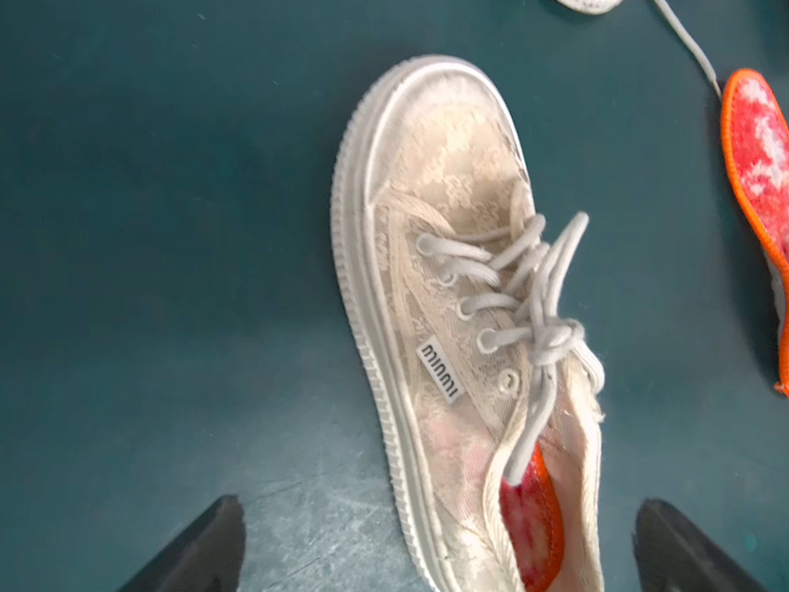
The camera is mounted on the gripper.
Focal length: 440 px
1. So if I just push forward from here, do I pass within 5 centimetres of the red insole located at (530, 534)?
No
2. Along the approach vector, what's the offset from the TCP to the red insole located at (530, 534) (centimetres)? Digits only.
5.9
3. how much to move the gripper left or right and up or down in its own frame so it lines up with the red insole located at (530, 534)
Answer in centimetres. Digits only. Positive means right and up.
(3.7, -8.6)
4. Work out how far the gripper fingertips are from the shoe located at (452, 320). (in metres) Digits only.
0.085
